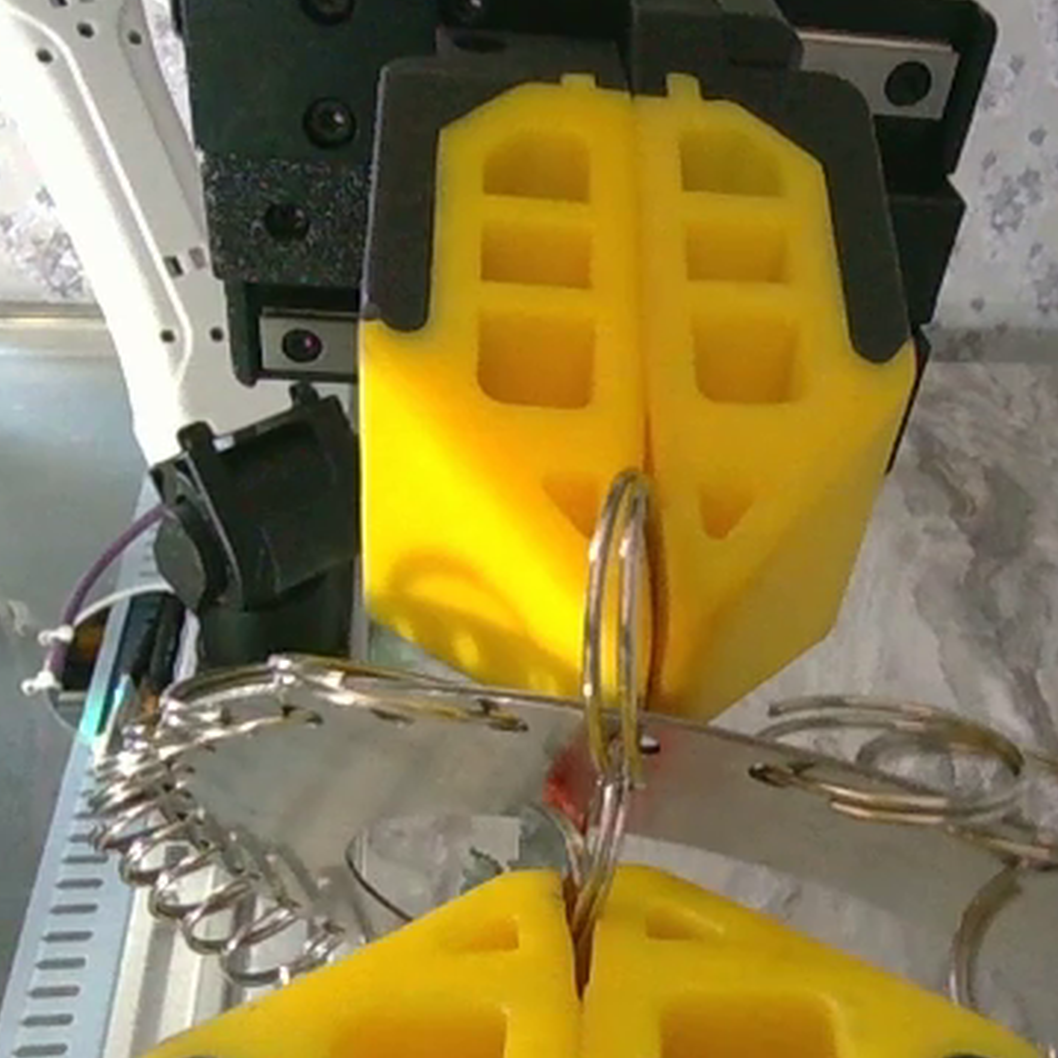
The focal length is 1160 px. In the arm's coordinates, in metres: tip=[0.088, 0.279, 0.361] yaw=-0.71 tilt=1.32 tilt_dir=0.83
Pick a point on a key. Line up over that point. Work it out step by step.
Key: pixel (573, 794)
Spot straight below the gripper: (582, 932)
Error right in the image ≈ -0.001 m
Error up in the image ≈ 0.011 m
Image right, in the arm's axes = (cos(yaw), sin(yaw)) = (cos(-0.71), sin(-0.71)) = (0.758, -0.652)
Image up, in the arm's axes = (-sin(yaw), cos(yaw)) = (0.652, 0.758)
Move = error right * image right + error up * image up = -0.001 * (0.758, -0.652) + 0.011 * (0.652, 0.758) = (0.006, 0.009) m
New position = tip + move = (0.088, 0.279) + (0.006, 0.009) = (0.094, 0.288) m
Length of the move = sqrt(0.006^2 + 0.009^2) = 0.011 m
Lined up to begin with (within 0.02 m)? 0.011 < 0.02, so yes
